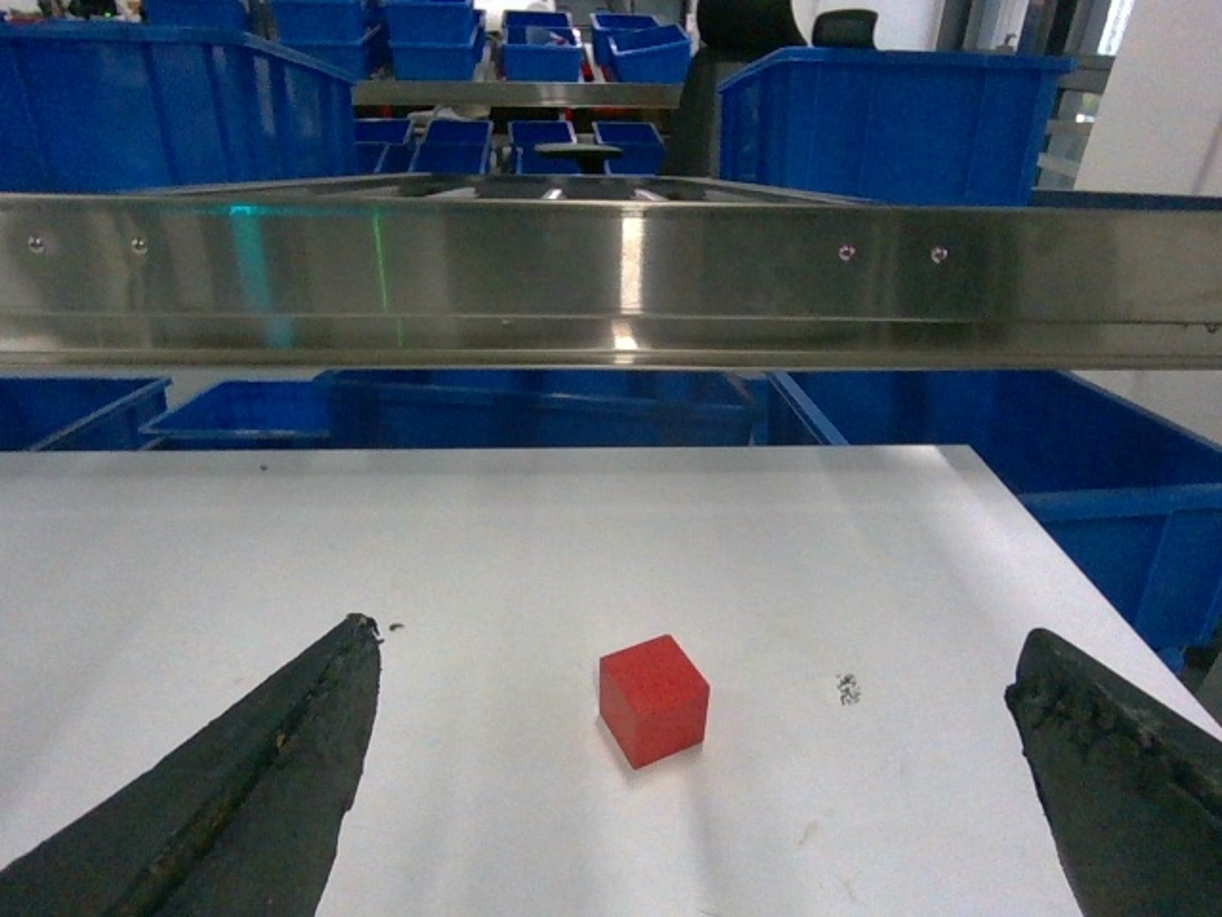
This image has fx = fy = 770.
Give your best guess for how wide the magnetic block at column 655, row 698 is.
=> 0.050 m.
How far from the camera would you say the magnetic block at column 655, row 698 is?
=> 0.313 m.
